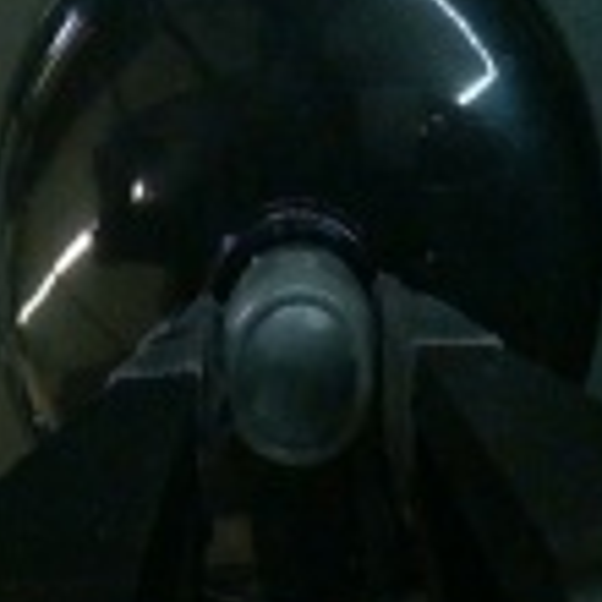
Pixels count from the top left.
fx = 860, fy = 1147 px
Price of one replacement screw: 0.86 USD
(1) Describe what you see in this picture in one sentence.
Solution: In a dim, blurry close-up, two dark gripper fingers sit on either side of a grey knob in front of a glossy, dark round surface that looks like a lid and reflects streaks of light.
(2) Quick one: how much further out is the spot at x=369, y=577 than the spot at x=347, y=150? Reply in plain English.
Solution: Behind the spot at x=347, y=150, at a greater camera distance, sits the spot at x=369, y=577, by 25 millimeters.
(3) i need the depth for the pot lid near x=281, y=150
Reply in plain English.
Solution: The pot lid near x=281, y=150 lies at roughly 150 millimeters from the camera.
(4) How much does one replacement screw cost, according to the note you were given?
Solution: 0.86 USD
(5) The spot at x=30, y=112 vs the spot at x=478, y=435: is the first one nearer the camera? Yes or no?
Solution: no
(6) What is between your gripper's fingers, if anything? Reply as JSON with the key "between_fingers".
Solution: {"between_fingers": "a rounded grey knob on a dark, shiny round object"}
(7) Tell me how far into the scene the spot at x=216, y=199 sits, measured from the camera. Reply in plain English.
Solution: Relative to the camera, the spot at x=216, y=199 sits at a depth of 152 millimeters.
